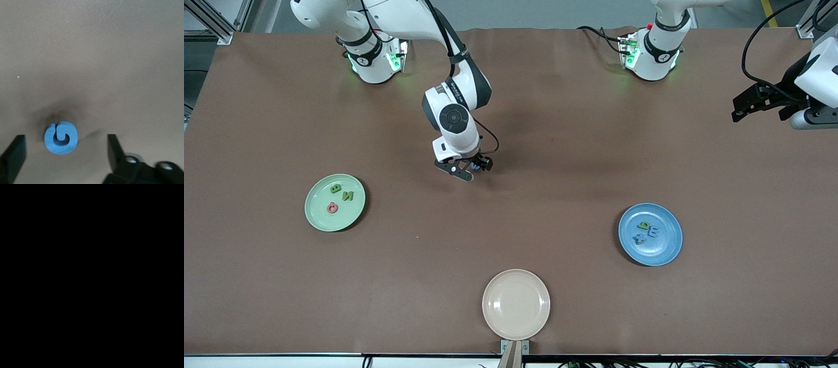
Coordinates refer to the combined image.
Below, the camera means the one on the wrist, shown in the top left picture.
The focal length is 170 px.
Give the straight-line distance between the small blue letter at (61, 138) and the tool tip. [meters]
0.005 meters

